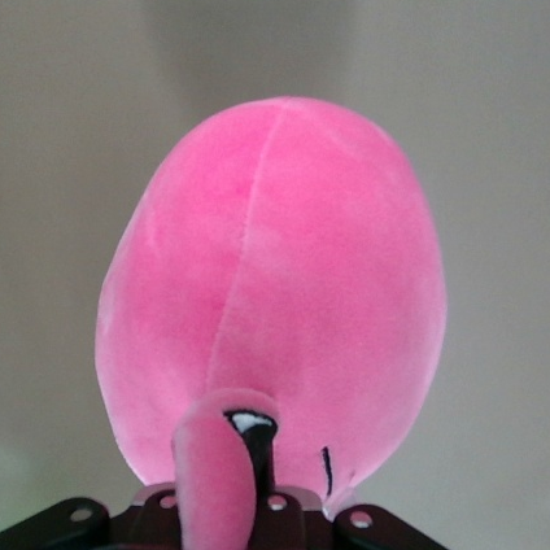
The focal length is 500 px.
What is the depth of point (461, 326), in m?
0.507
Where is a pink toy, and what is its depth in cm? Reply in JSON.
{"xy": [273, 291], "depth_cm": 14.9}
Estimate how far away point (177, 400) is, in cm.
14.5
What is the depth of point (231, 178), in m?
0.158
